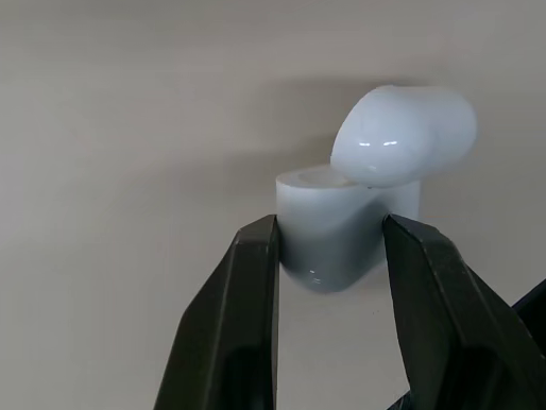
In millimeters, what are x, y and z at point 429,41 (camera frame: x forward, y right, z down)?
(110, 42, -44)

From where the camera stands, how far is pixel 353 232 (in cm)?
9.6

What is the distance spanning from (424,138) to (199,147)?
5.9 cm

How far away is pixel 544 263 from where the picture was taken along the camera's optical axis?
0.134m

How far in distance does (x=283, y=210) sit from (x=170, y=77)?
49 mm

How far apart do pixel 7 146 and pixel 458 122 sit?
4.69 inches

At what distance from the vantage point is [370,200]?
0.097 metres

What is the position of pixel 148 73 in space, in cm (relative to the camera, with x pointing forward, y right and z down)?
(11.5, -3.4, -3.6)

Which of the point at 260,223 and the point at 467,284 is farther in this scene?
the point at 260,223

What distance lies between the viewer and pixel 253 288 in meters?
0.071

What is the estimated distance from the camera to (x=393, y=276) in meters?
0.089

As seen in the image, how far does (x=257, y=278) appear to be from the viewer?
2.86 inches

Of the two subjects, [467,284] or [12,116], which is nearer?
[467,284]

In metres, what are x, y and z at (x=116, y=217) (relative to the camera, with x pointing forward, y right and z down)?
(0.120, -0.044, 0.003)

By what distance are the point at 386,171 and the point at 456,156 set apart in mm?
22

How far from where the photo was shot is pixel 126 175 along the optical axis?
4.67 inches

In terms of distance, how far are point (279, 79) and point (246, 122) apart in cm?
1.5

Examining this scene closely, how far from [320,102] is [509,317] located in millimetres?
68

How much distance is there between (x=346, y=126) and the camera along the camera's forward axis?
0.343ft

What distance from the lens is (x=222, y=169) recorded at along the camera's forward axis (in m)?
0.115

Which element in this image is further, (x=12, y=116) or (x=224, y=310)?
(x=12, y=116)
